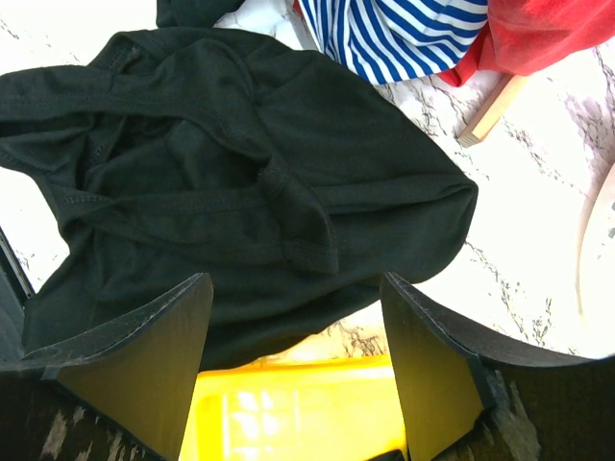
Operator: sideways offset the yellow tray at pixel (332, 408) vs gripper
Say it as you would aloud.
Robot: Two centimetres to the right
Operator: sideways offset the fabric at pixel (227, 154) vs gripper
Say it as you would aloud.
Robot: Four centimetres to the left
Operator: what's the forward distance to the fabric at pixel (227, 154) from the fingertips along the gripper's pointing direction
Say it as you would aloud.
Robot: Ten centimetres
